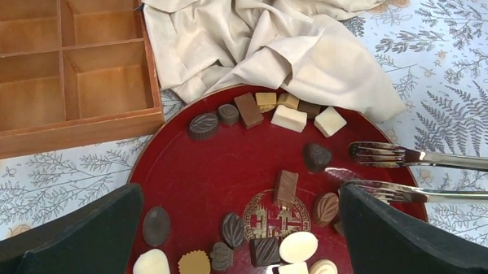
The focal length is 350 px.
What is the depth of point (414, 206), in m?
0.35
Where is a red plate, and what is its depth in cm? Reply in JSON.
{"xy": [209, 177], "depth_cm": 36.2}
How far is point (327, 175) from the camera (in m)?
0.38
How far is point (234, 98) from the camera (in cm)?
38.2
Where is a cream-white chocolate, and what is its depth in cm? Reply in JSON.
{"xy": [298, 247], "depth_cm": 33.3}
